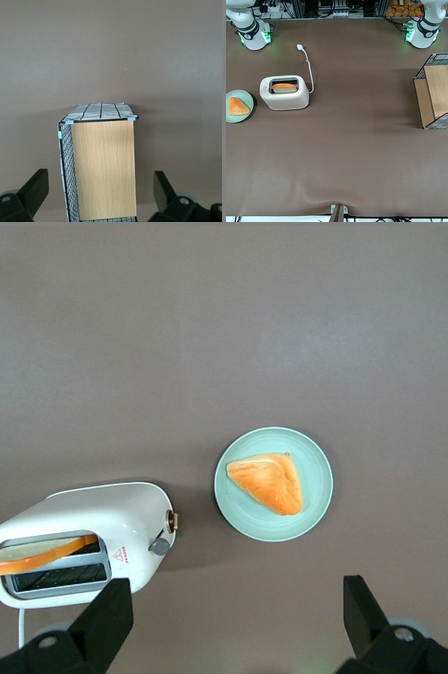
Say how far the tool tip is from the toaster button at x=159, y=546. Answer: 37.0 centimetres.
